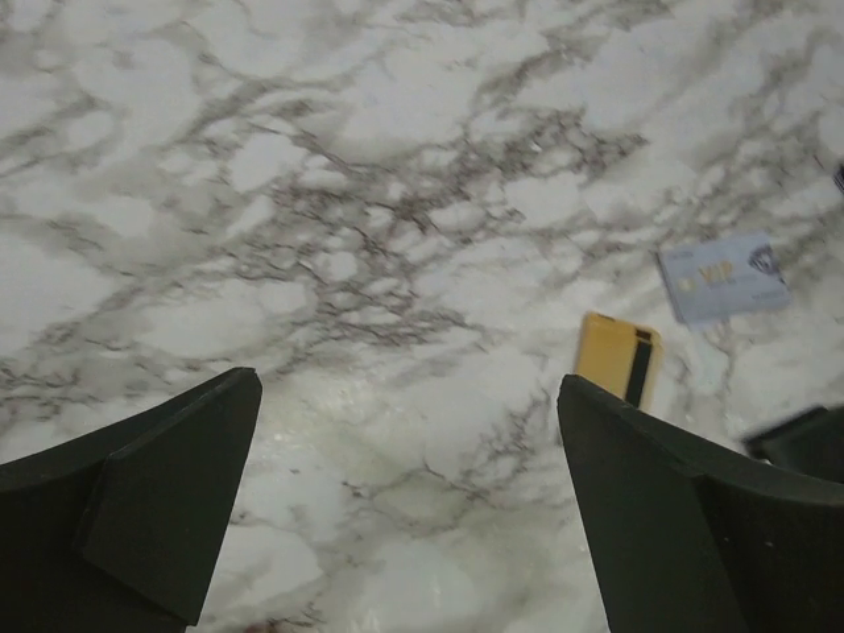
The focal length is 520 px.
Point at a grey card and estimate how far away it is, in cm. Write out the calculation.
Location: (725, 277)
Opposite edges: (717, 240), (732, 314)
Span in the image = √((732 - 717)² + (314 - 240)²) = 76 px
True span ≈ 5.5 cm
Distance = focal length × true span / span in the image = 520 × 5.5 / 76 = 37.6 cm
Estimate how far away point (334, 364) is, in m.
0.347
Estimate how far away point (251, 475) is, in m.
0.329
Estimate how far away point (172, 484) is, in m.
0.100
